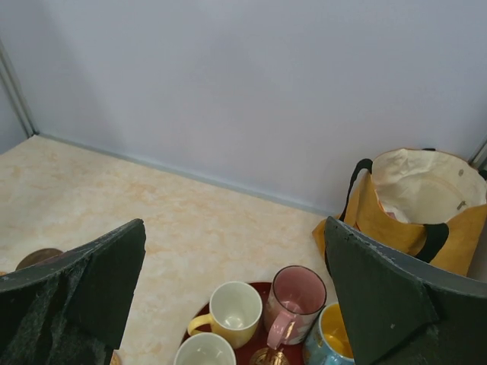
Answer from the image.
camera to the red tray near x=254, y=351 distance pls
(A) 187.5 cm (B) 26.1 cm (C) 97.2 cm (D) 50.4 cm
(D) 50.4 cm
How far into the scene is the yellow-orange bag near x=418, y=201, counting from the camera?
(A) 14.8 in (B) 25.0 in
(B) 25.0 in
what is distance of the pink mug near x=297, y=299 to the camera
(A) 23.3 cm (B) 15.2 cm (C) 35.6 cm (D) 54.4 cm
(D) 54.4 cm
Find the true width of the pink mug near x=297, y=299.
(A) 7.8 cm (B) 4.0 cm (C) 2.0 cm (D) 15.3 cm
(A) 7.8 cm
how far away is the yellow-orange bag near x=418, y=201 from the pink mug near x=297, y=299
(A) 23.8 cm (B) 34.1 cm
(B) 34.1 cm
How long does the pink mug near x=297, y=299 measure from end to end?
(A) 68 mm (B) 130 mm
(B) 130 mm
